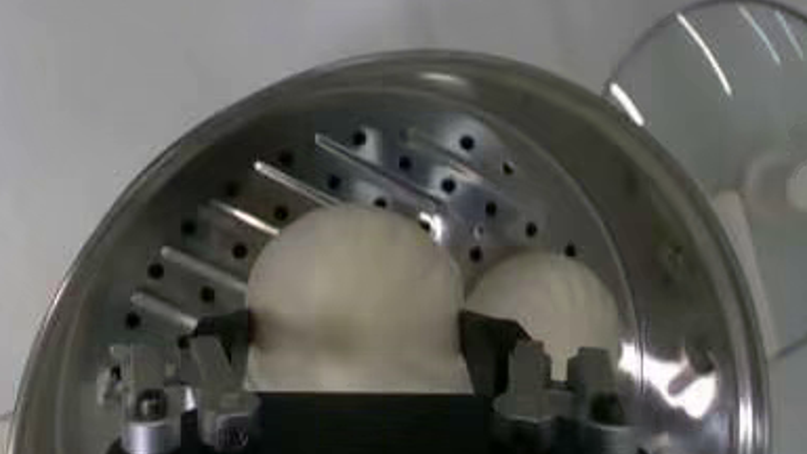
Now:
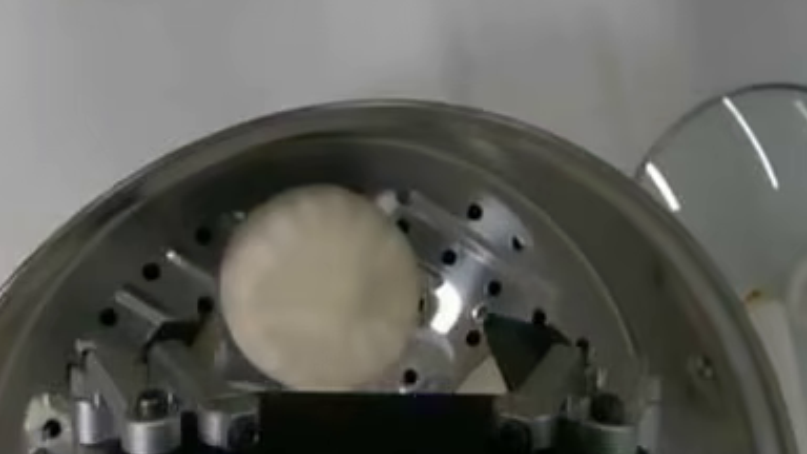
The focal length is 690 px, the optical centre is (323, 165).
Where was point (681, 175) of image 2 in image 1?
[643, 89]
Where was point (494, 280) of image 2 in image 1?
[490, 202]
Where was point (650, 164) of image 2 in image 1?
[614, 83]
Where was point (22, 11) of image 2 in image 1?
[17, 0]
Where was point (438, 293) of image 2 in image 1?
[440, 217]
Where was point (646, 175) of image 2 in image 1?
[611, 93]
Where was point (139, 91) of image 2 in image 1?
[138, 65]
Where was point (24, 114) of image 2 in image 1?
[33, 98]
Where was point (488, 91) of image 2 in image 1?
[461, 31]
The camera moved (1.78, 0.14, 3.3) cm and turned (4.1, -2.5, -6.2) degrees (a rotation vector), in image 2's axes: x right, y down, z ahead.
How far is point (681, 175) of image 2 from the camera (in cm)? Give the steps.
Match in image 1: (643, 89)
Lens distortion: small
With the camera's turn undone = (643, 89) rotated by (-4.1, 2.5, 6.2) degrees = (683, 175)
Shift in x = 683 - 681 = 2 px, too small to triangulate
Depth: about 48.8 cm
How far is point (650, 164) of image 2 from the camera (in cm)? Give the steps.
Match in image 1: (614, 83)
Lens distortion: small
With the camera's turn undone = (614, 83) rotated by (-4.1, 2.5, 6.2) degrees = (653, 165)
Shift in x = 653 - 650 = 3 px, too small to triangulate
Depth: about 48.4 cm
